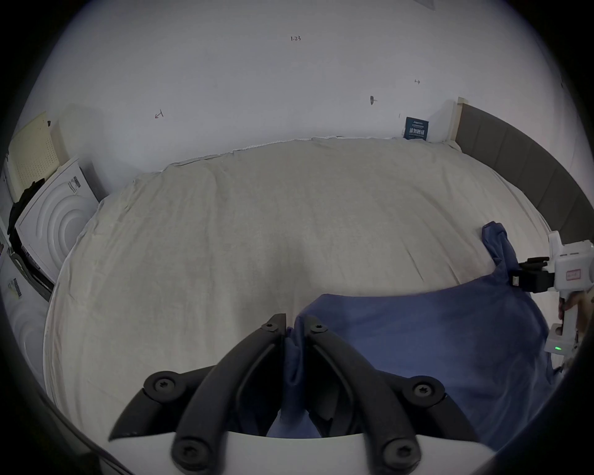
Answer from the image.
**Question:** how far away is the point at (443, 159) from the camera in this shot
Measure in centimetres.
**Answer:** 51.6 centimetres

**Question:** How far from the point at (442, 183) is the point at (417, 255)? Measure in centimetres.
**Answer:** 32.9 centimetres

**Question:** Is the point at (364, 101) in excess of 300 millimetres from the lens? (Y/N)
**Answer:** Y

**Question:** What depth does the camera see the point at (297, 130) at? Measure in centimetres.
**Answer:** 69.6 centimetres

